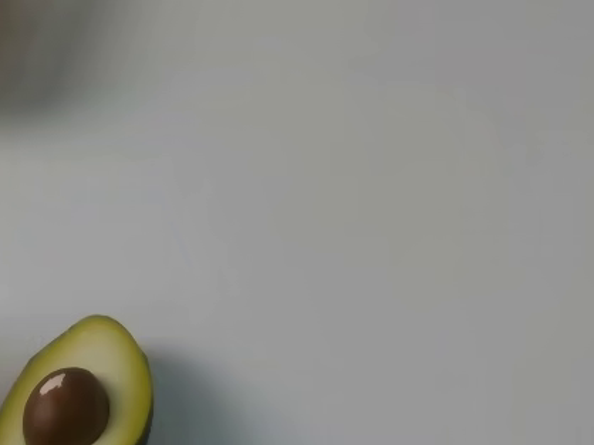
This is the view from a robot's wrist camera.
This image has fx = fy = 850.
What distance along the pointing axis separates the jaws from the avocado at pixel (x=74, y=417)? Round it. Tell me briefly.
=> Around 0.17m forward.
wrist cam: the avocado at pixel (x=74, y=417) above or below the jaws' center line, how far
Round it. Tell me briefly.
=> A correction of 0.15m down.
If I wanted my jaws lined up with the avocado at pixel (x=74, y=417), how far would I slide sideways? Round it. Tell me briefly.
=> Maybe 0.07m left.
